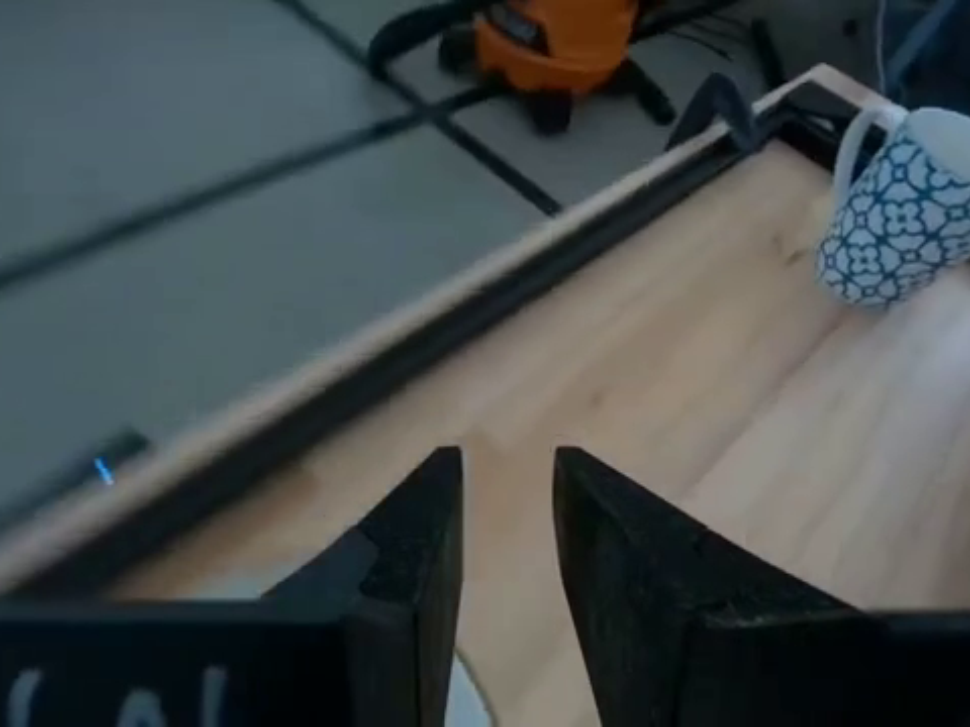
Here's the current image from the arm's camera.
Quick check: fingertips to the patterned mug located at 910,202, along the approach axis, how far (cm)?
Looks like 29.0 cm.
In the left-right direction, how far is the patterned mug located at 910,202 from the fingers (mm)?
250 mm to the right, roughly.
